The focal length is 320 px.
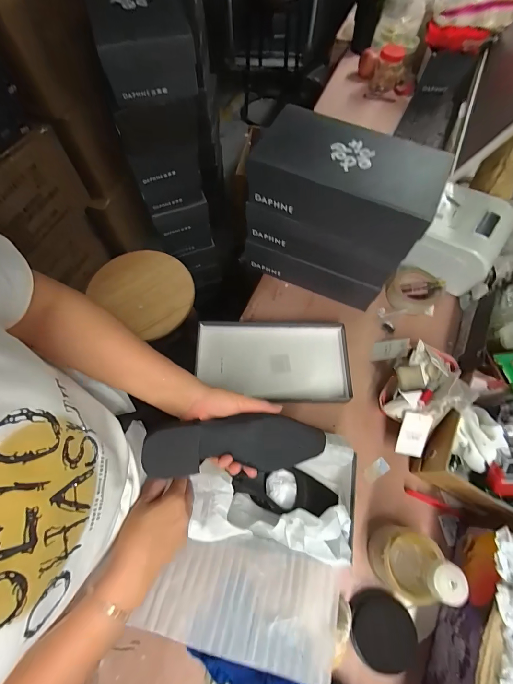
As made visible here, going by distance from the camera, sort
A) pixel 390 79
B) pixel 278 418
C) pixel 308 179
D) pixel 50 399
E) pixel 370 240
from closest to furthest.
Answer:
pixel 50 399
pixel 278 418
pixel 308 179
pixel 370 240
pixel 390 79

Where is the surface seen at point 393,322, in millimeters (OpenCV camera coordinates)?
(302, -44, 701)

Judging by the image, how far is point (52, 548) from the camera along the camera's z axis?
23.6 cm

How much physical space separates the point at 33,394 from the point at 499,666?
0.561 m

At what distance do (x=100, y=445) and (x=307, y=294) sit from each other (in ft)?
1.810

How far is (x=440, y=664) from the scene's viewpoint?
44.0cm

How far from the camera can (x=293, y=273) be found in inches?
28.42

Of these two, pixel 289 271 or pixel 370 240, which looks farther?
pixel 289 271

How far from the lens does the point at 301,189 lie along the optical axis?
51.1cm

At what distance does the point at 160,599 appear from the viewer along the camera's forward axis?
392 mm

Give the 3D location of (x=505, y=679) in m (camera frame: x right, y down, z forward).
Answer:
(0.275, 0.373, 0.353)

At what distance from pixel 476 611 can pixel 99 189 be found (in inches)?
62.63

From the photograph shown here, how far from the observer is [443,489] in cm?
54.6

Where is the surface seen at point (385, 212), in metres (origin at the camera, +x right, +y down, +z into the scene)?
(0.197, -0.197, 0.486)

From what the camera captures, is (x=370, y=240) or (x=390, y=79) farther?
(x=390, y=79)

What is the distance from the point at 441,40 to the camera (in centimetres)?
95.7

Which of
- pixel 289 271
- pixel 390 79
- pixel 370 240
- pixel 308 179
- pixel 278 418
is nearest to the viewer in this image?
pixel 278 418

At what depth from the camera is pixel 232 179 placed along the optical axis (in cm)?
174.3

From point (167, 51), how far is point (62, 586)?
76.6 centimetres

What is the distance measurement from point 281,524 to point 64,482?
1.068 feet

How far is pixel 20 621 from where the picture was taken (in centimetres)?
20.9

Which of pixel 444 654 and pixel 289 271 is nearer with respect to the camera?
pixel 444 654

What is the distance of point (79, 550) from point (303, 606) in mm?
301
